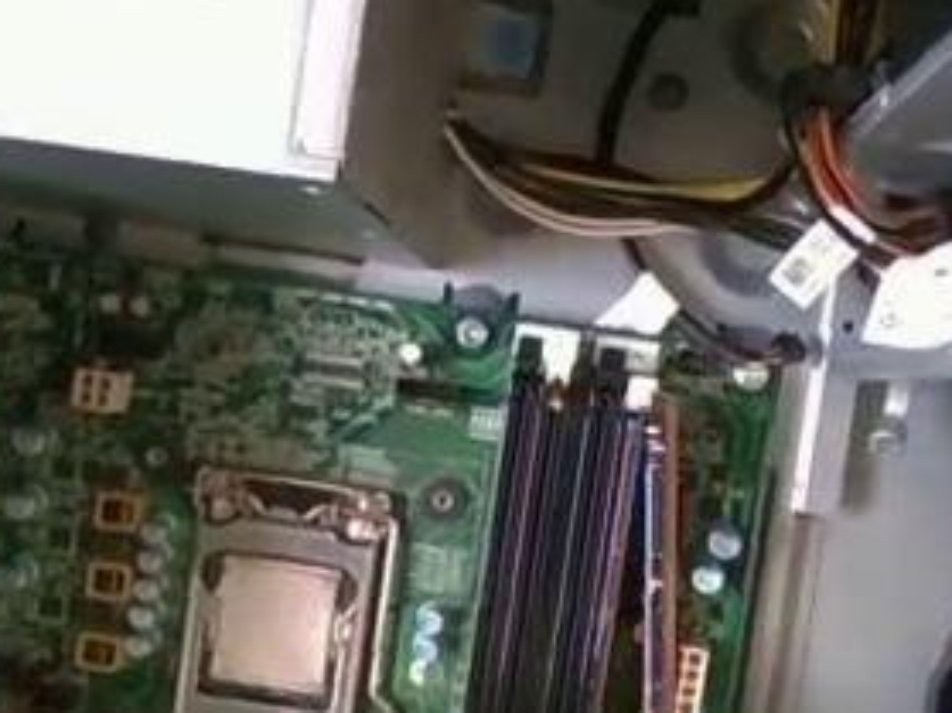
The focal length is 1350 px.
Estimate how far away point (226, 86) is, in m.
0.203
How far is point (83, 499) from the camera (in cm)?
35.0
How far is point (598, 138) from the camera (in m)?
0.352
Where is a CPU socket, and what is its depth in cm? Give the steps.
Pixel: (291, 571)
Edges: (189, 602), (383, 619)
Apparent size = √((383 − 189)² + (619 − 602)²) = 195 px
True size ≈ 5.0 cm
Distance = focal length × true size ÷ apparent size = 1350 × 5.0 ÷ 195 = 34.6 cm
